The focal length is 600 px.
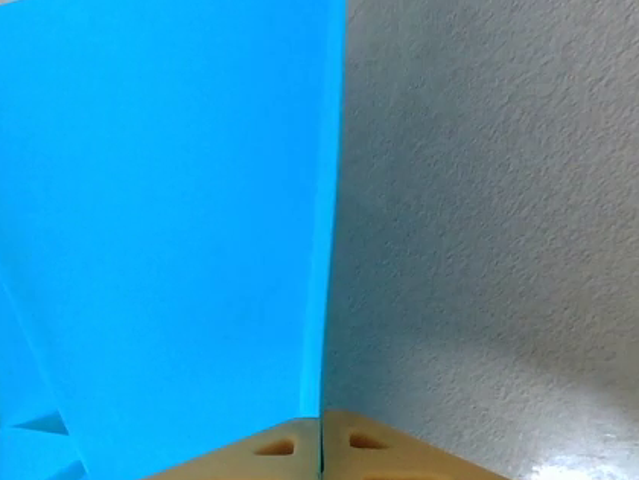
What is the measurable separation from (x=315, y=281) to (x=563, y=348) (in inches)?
1.76

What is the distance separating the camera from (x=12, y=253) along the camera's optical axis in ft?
0.42

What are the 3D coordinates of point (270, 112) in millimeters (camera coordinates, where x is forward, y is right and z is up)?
(106, -9, 23)

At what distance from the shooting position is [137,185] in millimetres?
115

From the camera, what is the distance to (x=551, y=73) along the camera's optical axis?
0.09m

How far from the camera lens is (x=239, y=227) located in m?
0.11

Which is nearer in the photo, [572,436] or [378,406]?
[572,436]

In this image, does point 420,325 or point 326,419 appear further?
point 420,325

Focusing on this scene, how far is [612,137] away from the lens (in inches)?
3.51

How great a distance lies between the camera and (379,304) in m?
0.12

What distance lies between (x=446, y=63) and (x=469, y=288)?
40 millimetres

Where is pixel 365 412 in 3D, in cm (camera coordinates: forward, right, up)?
(13.1, 1.0, -3.7)

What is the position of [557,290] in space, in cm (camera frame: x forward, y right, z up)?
(9.9, 3.9, -0.8)

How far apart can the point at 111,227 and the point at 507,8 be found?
0.08m

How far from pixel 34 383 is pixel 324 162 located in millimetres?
90

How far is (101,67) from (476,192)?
73mm

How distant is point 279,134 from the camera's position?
0.351ft

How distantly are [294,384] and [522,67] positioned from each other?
7.1 centimetres

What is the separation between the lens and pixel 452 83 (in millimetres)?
104

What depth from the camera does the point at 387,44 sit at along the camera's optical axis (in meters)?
0.11

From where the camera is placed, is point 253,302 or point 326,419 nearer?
point 326,419
